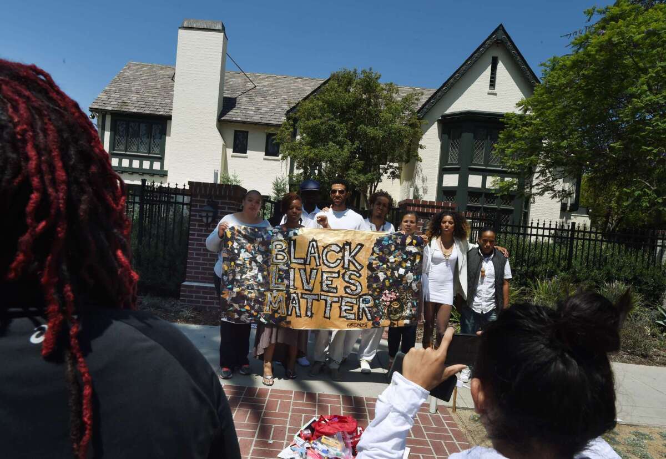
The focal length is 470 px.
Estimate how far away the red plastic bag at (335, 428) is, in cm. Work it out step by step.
Edges: (311, 423), (361, 435)
Actual size ≈ 36.5 cm
Apparent size = sqrt((361 - 311)^2 + (435 - 423)^2) = 51 px
Depth = focal length * actual size / apparent size = 470 * 36.5 / 51 = 336.4 cm
